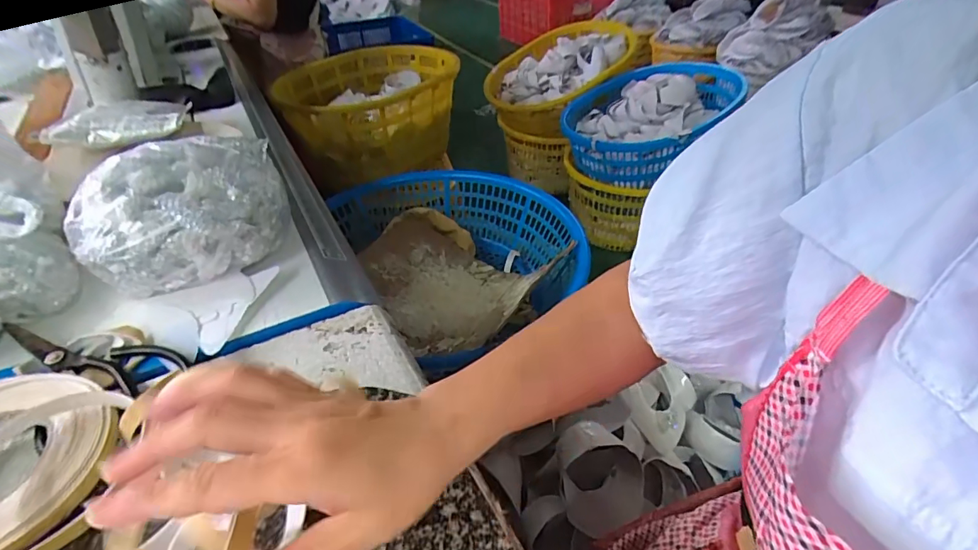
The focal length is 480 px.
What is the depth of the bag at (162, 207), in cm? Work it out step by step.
Edge pixels: (65, 217), (287, 217)
Actual span ≈ 22.3 cm
Span in pixels = 287 - 65 = 222 px
Distance from the camera = focal length * actual span / span in pixels = 480 * 22.3 / 222 = 48.2 cm
